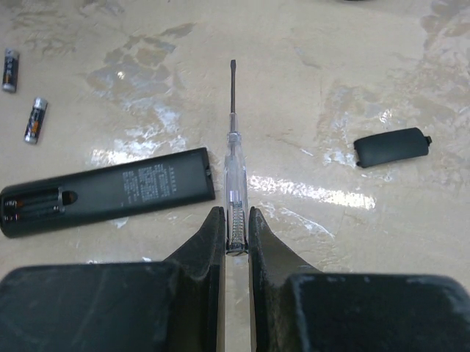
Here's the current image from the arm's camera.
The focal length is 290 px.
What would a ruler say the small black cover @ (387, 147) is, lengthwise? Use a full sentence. At its longest, the small black cover @ (387, 147) measures roughly 62 mm.
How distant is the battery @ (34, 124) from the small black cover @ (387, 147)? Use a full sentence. The battery @ (34, 124) lies at a distance from the small black cover @ (387, 147) of about 319 mm.
